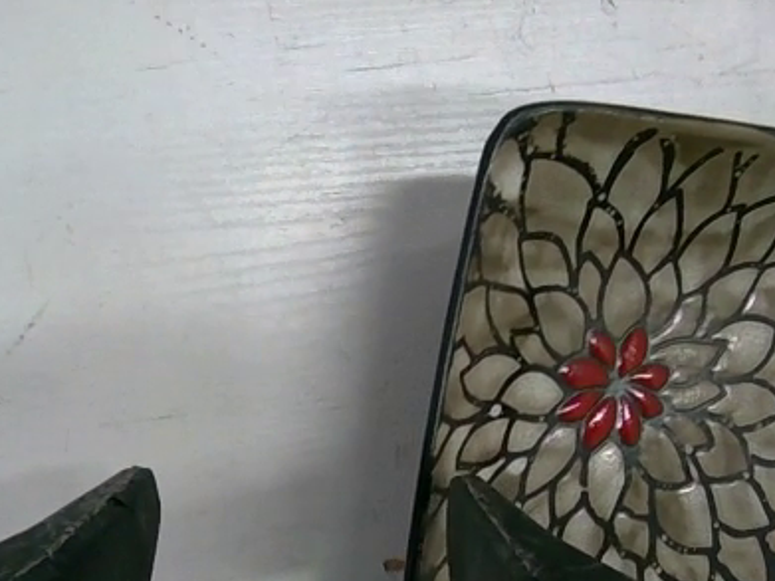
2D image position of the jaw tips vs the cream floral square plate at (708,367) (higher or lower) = lower
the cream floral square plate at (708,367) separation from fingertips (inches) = 4
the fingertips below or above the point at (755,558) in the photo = above
